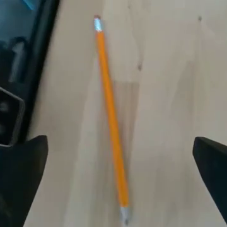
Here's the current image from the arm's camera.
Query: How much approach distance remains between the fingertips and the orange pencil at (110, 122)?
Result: 7.2cm.
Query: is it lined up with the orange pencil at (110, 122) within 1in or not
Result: Yes.
